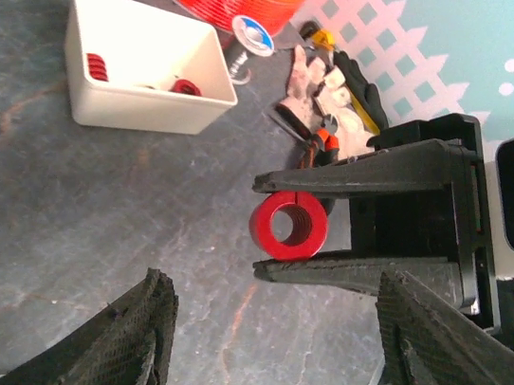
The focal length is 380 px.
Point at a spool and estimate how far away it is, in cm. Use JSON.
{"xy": [251, 41], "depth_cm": 46.4}
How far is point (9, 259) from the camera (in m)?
0.259
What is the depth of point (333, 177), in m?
0.151
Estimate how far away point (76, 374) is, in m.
0.054
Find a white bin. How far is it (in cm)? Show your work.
Pixel: (148, 45)
Edges: (66, 53), (226, 67)
Span in the image = √((226 − 66)² + (67 − 53)²) = 161 px
True span ≈ 15.0 cm
Distance from the camera = focal length × true span / span in the image = 380 × 15.0 / 161 = 35.4 cm
